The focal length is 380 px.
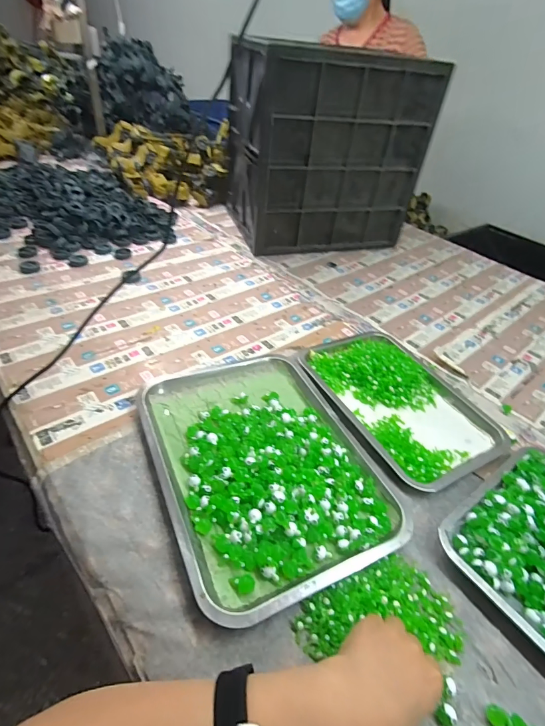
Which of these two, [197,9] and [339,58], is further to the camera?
[197,9]

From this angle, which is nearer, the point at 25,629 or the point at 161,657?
the point at 161,657

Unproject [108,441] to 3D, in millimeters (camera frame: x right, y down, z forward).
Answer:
(-216, 104, 503)

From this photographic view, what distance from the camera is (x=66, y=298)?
741 millimetres

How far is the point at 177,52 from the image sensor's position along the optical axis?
1.630 m

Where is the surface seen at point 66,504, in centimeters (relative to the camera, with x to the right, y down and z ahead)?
(-23.5, 16.1, 43.6)

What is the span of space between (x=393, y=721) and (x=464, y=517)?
253mm

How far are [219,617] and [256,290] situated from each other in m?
0.628

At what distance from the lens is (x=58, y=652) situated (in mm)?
897

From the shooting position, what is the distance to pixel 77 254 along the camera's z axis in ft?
2.857

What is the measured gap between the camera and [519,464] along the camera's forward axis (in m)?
0.524

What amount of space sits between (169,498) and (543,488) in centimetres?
45.6

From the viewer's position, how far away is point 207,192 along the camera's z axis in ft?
3.825

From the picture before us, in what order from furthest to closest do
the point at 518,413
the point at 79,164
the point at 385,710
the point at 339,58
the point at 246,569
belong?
1. the point at 79,164
2. the point at 339,58
3. the point at 518,413
4. the point at 246,569
5. the point at 385,710

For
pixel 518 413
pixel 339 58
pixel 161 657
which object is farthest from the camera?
pixel 339 58

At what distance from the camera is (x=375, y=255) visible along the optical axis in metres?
1.049

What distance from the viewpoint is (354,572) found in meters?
0.397

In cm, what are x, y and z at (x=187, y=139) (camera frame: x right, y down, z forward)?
(-30.1, -79.0, 134.6)

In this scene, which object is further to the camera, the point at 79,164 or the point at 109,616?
the point at 79,164

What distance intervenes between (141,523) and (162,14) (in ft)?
6.455

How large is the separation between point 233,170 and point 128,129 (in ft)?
1.757

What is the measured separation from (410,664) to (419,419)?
0.367m

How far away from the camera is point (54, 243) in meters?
0.877
